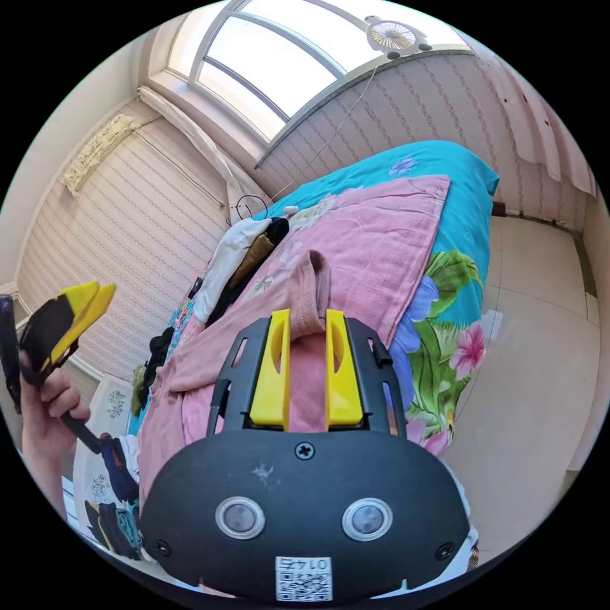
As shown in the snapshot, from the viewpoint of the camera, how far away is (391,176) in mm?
244

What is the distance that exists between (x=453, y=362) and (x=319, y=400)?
12.2 cm

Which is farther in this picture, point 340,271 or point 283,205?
point 283,205

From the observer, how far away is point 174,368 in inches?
17.49

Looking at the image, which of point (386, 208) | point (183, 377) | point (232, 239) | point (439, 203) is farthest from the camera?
point (232, 239)

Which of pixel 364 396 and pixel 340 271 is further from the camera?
pixel 340 271

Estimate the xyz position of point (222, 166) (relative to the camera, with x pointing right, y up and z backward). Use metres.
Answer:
(-0.700, 1.209, -1.094)

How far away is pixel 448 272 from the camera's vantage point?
0.125 m

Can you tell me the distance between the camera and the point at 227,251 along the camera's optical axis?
404 millimetres

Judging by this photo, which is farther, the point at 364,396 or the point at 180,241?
the point at 180,241

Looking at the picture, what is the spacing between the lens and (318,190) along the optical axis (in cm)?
45.7

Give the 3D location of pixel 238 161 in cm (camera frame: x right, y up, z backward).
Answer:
(-60.5, 134.1, -119.6)

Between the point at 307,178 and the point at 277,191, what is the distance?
405 millimetres

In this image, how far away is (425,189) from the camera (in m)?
0.163

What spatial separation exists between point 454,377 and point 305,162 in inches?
52.44

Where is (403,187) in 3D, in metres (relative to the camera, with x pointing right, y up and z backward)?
(0.134, 0.171, -0.190)

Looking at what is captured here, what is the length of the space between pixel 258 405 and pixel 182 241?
175.3 centimetres

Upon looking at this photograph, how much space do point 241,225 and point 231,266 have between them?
0.135m

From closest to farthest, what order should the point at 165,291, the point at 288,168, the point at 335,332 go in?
the point at 335,332, the point at 288,168, the point at 165,291

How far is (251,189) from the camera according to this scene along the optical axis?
131.1 centimetres

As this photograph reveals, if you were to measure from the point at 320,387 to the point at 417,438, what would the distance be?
0.093 m

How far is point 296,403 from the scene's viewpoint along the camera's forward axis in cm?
14.3

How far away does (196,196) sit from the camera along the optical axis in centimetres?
122.6
